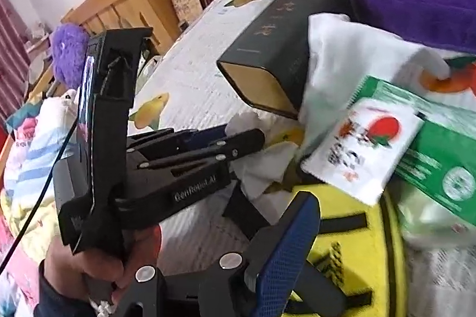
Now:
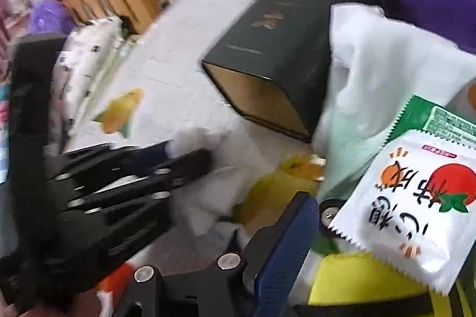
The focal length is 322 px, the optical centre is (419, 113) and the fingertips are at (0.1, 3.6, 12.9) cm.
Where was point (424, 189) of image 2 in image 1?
[363, 134]
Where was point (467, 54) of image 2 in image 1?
[406, 43]
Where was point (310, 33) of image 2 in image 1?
[294, 35]
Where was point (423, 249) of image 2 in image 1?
[359, 175]
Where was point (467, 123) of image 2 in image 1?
[402, 91]
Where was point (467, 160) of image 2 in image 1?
[394, 113]
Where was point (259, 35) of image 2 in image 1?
[259, 40]
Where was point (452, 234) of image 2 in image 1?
[380, 164]
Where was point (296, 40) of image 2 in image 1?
[284, 41]
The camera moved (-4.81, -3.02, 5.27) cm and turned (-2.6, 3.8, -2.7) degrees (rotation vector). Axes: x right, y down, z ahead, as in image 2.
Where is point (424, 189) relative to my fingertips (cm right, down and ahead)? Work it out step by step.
In image 1: (363, 134)
Lens distortion: small
Without the rotation = (363, 134) rotated by (2.6, -3.8, 2.7) degrees = (340, 116)
Parallax in x = 340 - 424 = -84 px
Pixels from centre = 340 - 419 = -79 px
Depth = (focal length * move right - pixels from centre * move ahead) / parallax = (322 * (-4.81) - (-79) * 5.27) / (-84) = (-1548.82 - (-416.33)) / (-84) = -1132.49 / (-84) = 13.5 cm
Right of the camera = (x - centre x) * depth / focal length = (424 - 419) * 13.5 / 322 = 0.2 cm
Down from the camera = (y - centre y) * depth / focal length = (189 - 113) * 13.5 / 322 = 3.2 cm
Offset = (right, down, depth) - fingertips = (0.2, 3.2, 13.5) - (0.1, 3.6, 12.9) = (0.1, -0.4, 0.6) cm
Between the fingers? maybe
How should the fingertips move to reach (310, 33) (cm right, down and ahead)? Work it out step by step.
In image 1: (294, 35)
Lens distortion: too large to triangulate
Estimated depth ~ 16.6 cm
Right of the camera ~ -6.0 cm
Down from the camera ~ -4.4 cm
Offset = (right, down, depth) - fingertips = (-6.0, -4.4, 16.6) - (0.1, 3.6, 12.9) = (-6.1, -8.0, 3.7) cm
Between the fingers? no
